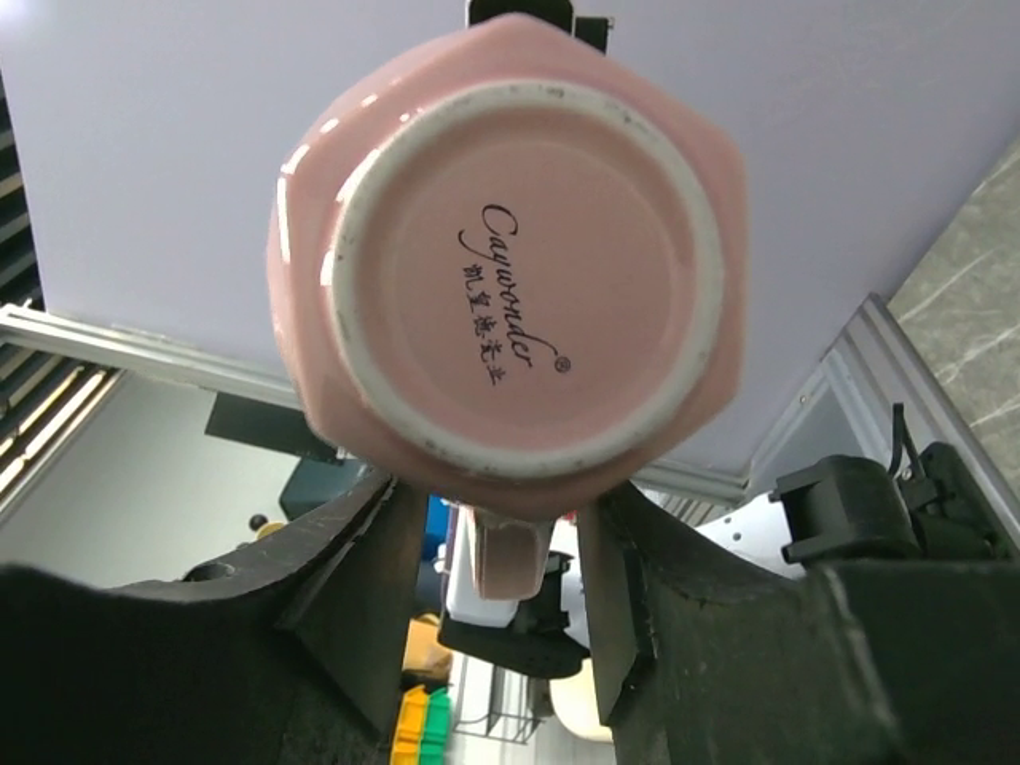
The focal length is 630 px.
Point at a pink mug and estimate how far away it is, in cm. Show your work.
Pixel: (507, 230)
Edges: (338, 444), (679, 104)
Span in pixels = √((679 - 338)² + (444 - 104)²) = 482 px
Actual span ≈ 6.7 cm
Depth = focal length · actual span / span in pixels = 630 · 6.7 / 482 = 8.8 cm
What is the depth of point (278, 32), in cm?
51.8
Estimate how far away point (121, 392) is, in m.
2.980
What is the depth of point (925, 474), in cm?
50.3
